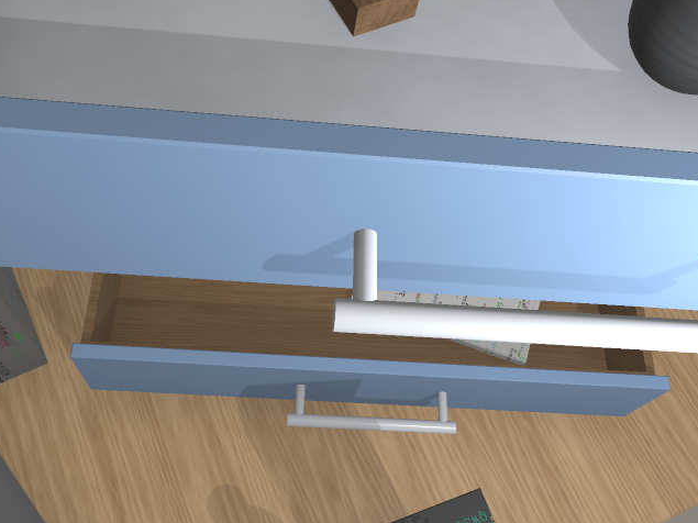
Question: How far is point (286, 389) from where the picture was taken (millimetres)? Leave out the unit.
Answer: 677

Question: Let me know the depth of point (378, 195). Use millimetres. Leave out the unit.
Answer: 236

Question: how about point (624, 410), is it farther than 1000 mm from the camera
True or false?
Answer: false

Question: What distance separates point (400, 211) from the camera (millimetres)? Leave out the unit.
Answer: 245

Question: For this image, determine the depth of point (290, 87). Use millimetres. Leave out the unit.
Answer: 339

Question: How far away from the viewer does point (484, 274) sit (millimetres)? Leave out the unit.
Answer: 287

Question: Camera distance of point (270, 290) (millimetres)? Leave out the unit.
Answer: 750

